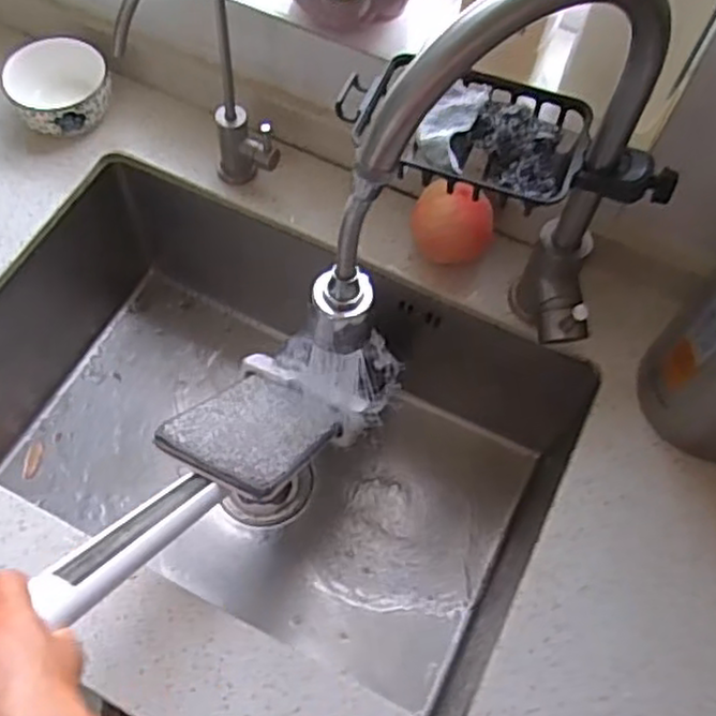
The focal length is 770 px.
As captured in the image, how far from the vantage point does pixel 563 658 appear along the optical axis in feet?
1.887

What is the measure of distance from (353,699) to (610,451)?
0.975ft

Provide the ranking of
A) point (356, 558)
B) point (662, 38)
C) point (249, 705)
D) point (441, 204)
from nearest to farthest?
point (662, 38)
point (249, 705)
point (441, 204)
point (356, 558)

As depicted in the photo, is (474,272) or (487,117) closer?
(487,117)

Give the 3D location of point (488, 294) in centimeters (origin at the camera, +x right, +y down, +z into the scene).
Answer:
(12.4, -6.1, 74.2)

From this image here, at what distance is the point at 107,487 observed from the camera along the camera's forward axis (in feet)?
2.732

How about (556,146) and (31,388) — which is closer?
(556,146)

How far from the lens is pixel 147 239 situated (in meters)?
0.940

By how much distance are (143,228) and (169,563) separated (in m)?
0.395

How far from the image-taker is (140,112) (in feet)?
2.743

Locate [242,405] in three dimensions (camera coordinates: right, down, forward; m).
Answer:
(-0.096, 0.040, 0.641)

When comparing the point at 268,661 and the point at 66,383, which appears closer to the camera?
the point at 268,661

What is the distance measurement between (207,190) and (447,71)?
1.385ft

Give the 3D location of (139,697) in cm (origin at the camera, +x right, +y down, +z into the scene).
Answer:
(-15.8, 24.6, 54.9)

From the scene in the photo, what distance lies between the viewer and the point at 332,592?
805 mm

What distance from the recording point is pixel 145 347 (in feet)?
3.032

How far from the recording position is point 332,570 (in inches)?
32.11

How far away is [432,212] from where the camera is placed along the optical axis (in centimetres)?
69.5

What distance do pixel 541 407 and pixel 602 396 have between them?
0.524 feet

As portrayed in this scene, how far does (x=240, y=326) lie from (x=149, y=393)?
0.138m

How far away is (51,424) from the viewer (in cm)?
87.5

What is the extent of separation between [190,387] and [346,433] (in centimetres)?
28.3

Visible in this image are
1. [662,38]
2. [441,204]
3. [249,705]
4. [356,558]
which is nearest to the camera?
[662,38]
